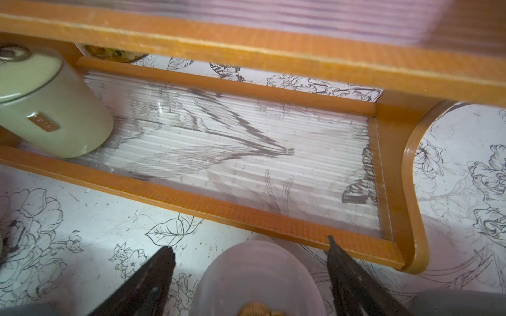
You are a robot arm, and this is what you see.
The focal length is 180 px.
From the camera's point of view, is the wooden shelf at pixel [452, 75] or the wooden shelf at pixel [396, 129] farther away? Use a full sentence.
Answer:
Of the wooden shelf at pixel [396, 129] and the wooden shelf at pixel [452, 75], the more remote from the camera is the wooden shelf at pixel [396, 129].
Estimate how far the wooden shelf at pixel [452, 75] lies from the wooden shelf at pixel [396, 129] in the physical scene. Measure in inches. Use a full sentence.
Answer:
distance from the wooden shelf at pixel [396, 129] to the wooden shelf at pixel [452, 75] is roughly 6.3 inches
